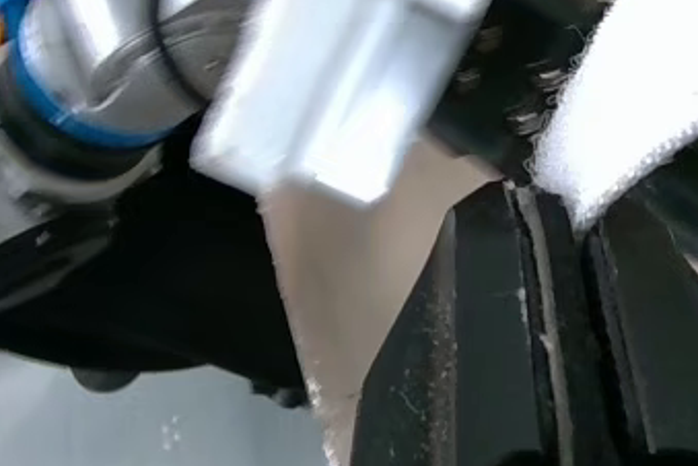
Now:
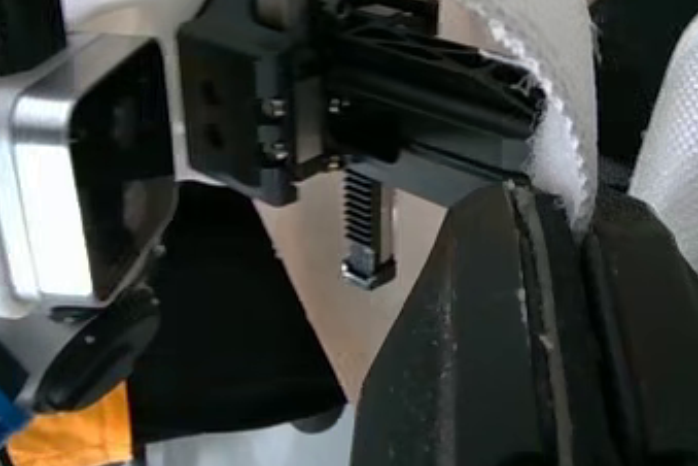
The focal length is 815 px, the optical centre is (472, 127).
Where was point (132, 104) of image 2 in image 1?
hidden
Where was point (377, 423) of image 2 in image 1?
on the gripper
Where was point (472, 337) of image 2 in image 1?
on the gripper
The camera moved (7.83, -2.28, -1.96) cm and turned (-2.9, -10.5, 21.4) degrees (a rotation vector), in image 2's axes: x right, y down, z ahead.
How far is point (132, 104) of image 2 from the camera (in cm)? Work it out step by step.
In image 1: hidden, so can't triangulate
Depth ~ 15.4 cm
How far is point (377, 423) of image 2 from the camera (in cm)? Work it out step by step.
In image 1: it moves with the camera, so can't triangulate
Depth ~ 6.2 cm
